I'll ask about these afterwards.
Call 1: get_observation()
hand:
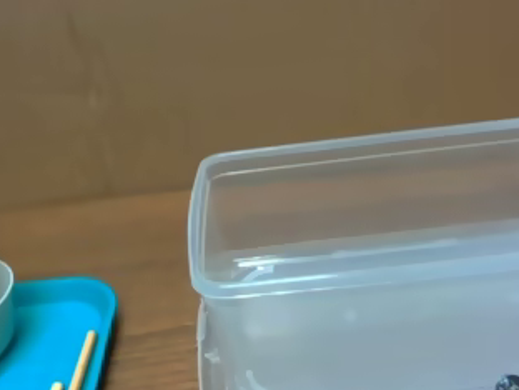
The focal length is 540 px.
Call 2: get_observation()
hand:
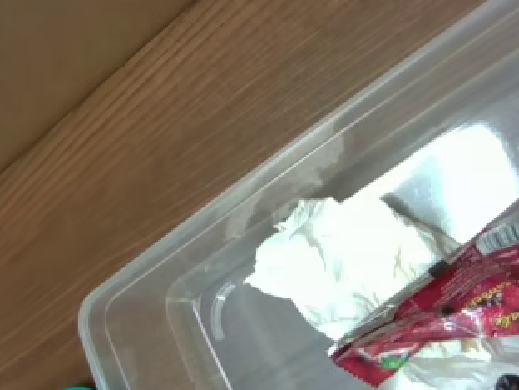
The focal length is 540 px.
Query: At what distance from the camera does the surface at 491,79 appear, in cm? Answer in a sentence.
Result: Along the camera's viewing axis, the surface at 491,79 is 29.7 centimeters out.
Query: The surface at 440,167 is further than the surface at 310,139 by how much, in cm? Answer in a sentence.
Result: The surface at 440,167 is more remote from the camera than the surface at 310,139 by 6.4 centimeters.
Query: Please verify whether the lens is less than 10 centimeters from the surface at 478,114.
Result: no
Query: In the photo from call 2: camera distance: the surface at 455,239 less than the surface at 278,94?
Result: yes
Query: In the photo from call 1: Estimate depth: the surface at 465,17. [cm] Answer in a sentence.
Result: The estimated depth of the surface at 465,17 from the camera is 57.0 centimeters.
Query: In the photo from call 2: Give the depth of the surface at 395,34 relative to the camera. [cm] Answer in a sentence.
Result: The surface at 395,34 lies at roughly 33.9 centimeters from the camera.
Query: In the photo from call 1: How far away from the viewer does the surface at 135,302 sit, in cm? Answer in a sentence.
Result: The estimated depth of the surface at 135,302 from the camera is 43.8 centimeters.
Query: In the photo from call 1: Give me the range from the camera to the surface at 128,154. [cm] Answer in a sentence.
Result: The surface at 128,154 lies at roughly 61.7 centimeters from the camera.
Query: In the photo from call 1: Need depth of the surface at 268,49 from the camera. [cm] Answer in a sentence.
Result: The estimated depth of the surface at 268,49 from the camera is 57.3 centimeters.
